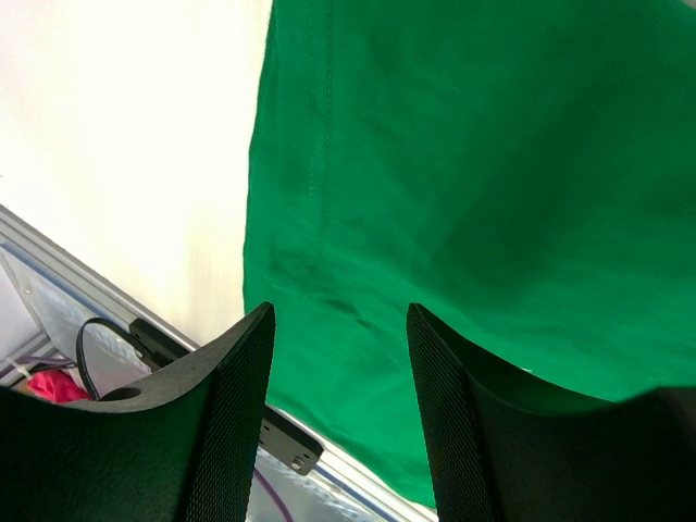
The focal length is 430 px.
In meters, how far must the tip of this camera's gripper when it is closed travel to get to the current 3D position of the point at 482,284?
0.052

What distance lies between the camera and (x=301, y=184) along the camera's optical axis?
0.172 metres

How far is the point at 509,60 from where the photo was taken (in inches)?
4.18

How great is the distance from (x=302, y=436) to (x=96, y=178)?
244 mm

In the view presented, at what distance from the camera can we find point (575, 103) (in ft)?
0.340

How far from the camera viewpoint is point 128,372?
0.475 metres

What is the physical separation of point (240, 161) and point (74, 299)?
0.331 meters

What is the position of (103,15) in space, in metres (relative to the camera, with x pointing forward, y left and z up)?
(0.176, 0.102, 0.103)

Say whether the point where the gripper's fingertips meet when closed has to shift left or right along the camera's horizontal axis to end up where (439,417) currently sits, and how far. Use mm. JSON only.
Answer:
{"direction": "right", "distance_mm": 26}

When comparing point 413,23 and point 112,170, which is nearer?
point 413,23

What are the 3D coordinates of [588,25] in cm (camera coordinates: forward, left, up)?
(9.3, -5.3, 5.3)

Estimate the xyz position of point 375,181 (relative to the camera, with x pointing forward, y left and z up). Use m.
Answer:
(0.152, -0.009, 0.029)

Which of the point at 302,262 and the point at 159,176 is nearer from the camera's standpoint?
the point at 302,262

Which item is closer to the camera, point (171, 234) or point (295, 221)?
point (295, 221)

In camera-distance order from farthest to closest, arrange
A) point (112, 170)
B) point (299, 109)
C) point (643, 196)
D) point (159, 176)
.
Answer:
point (112, 170)
point (159, 176)
point (299, 109)
point (643, 196)

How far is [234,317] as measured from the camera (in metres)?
0.284

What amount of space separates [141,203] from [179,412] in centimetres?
22.0

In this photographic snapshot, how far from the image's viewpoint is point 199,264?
264mm

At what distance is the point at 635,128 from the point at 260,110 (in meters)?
0.122

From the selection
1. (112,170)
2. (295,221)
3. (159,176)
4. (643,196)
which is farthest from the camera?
(112,170)

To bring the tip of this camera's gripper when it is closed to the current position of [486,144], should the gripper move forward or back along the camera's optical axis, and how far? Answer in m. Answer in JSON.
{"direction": "back", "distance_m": 0.027}

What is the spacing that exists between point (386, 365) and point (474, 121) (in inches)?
5.39

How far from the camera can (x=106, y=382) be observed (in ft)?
1.806

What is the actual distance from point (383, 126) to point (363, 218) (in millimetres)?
40

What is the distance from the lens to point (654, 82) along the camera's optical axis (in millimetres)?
93

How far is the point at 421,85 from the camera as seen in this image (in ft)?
0.401

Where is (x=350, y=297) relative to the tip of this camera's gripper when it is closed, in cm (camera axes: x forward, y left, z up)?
(5.0, -0.4, 0.2)
